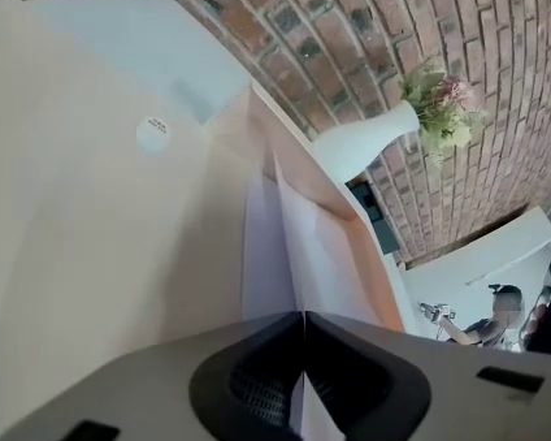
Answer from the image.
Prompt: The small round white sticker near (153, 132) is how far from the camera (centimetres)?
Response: 11.1 centimetres

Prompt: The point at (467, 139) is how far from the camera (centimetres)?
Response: 22.8 centimetres

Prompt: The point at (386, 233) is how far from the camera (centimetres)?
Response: 52.9 centimetres

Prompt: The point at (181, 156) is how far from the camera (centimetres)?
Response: 12.0 centimetres

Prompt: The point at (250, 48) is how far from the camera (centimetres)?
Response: 29.3 centimetres

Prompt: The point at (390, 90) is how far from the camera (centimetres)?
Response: 35.0 centimetres

